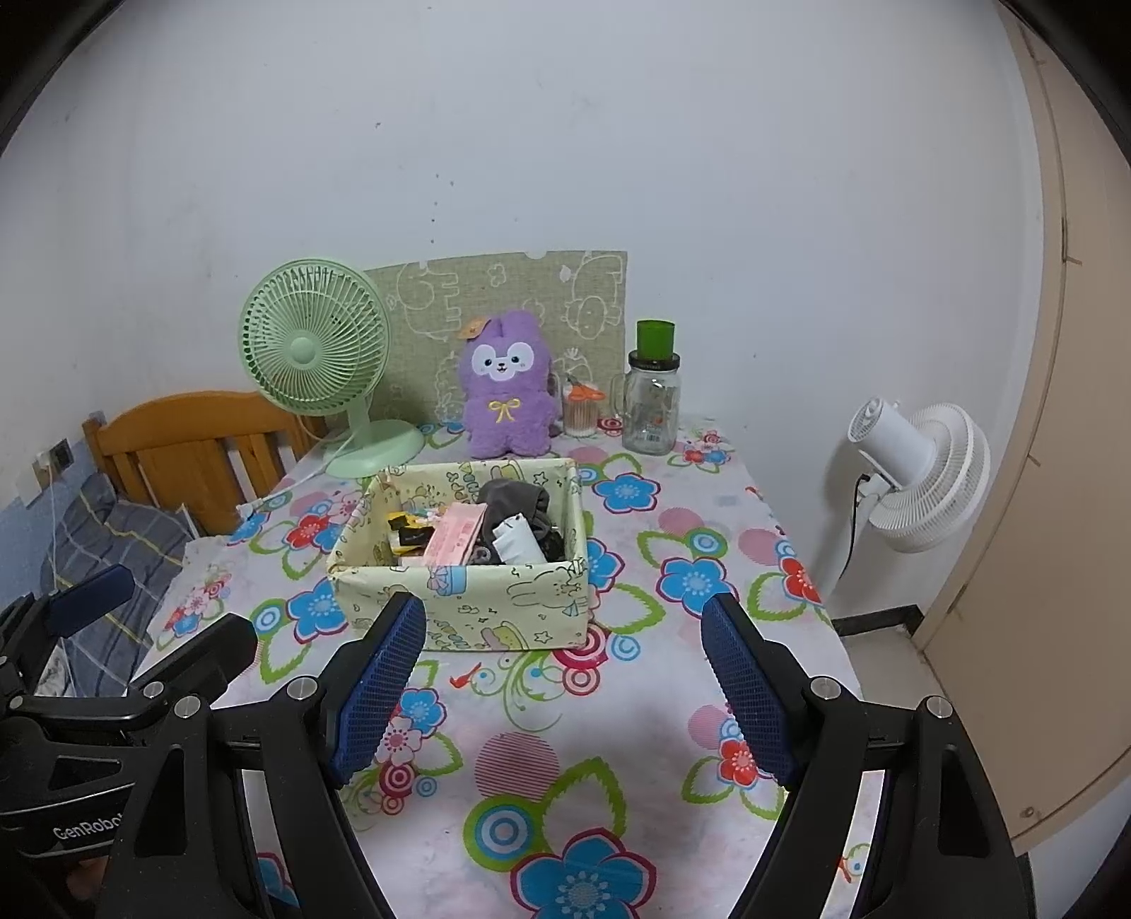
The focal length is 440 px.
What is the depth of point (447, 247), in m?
0.597
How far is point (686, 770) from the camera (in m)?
0.244
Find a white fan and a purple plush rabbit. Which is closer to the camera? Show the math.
White fan: pixel (928, 457), depth ≈ 54.2 cm
Purple plush rabbit: pixel (504, 365), depth ≈ 60.6 cm
Comparison: 54.2 < 60.6
Closer to the camera: white fan
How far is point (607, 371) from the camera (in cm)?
70.4
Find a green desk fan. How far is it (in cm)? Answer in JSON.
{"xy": [312, 324], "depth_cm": 43.8}
